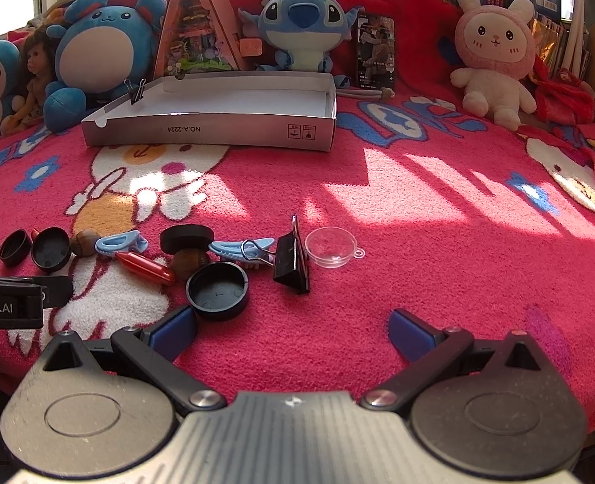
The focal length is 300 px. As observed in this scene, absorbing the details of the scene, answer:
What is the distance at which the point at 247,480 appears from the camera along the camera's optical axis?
0.035m

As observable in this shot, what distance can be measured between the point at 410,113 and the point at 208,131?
0.292m

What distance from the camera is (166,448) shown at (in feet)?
0.130

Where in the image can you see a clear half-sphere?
[331, 248]

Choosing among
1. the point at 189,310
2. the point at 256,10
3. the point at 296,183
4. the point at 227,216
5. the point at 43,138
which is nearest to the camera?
the point at 189,310

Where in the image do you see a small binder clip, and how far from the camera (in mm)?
[138,91], 369 mm

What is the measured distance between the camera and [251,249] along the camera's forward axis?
0.174m

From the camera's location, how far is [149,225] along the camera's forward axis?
7.88 inches

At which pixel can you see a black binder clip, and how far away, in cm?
(292, 260), 15.9 cm

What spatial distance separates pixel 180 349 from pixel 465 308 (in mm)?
154

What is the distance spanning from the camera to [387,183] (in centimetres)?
25.1

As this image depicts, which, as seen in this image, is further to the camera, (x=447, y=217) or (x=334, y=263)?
(x=447, y=217)

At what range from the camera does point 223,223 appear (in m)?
0.208

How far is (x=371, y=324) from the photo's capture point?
15.1cm

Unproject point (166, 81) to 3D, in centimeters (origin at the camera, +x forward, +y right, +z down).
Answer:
(44.4, -23.2, -28.3)

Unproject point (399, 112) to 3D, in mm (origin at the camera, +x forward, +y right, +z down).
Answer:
(396, 149, -189)

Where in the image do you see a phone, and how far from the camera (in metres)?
[376,52], 0.471 metres

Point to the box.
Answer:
(217, 110)

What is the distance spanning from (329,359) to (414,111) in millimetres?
406

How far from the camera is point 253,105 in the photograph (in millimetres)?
388

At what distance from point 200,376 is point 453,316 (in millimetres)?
138

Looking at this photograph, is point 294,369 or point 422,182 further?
point 422,182
